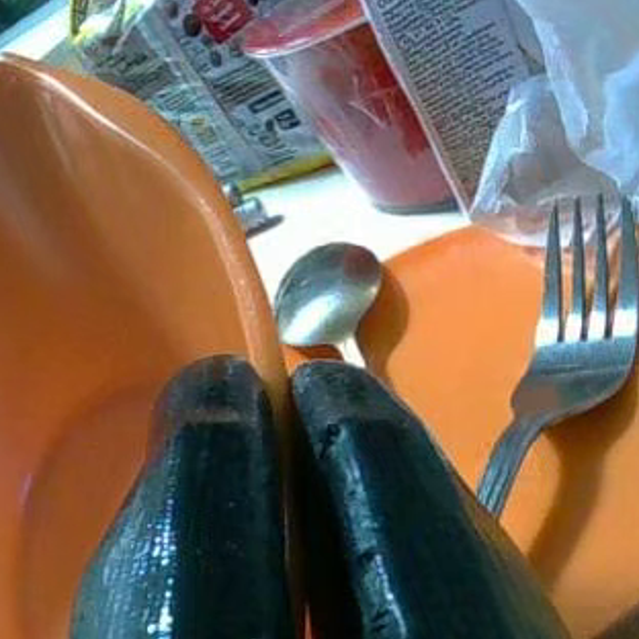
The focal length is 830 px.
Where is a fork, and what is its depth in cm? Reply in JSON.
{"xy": [584, 355], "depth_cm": 19.2}
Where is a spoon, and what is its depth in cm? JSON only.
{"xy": [328, 287], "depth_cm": 27.4}
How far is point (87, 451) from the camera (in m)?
0.222
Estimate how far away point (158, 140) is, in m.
0.133
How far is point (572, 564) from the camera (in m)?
0.159
